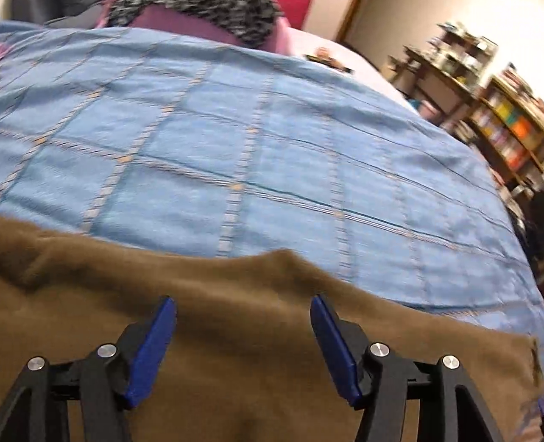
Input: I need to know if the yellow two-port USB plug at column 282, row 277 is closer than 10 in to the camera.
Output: Not in this picture
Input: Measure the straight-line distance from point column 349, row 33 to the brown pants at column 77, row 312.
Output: 262 in
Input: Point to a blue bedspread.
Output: column 246, row 155
